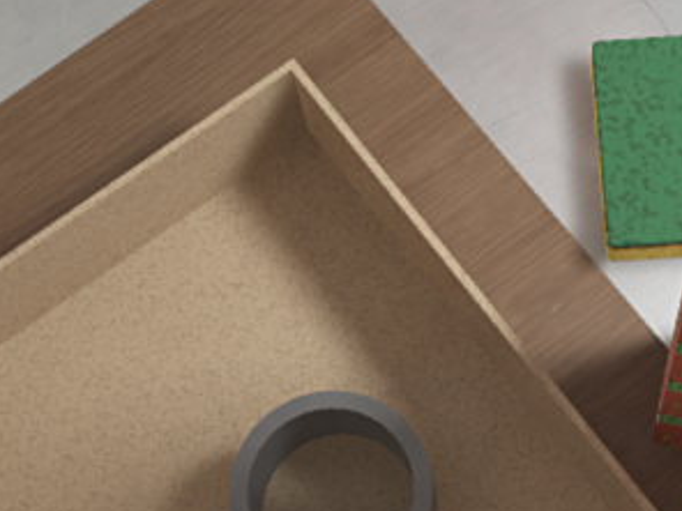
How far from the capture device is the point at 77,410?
0.882m

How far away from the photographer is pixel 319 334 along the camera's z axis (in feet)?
2.897

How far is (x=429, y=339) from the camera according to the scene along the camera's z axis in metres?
0.876

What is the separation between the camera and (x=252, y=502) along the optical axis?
2.700 feet

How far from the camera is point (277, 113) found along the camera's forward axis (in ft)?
2.899

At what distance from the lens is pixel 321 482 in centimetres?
85.7

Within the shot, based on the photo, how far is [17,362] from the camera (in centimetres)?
89.4
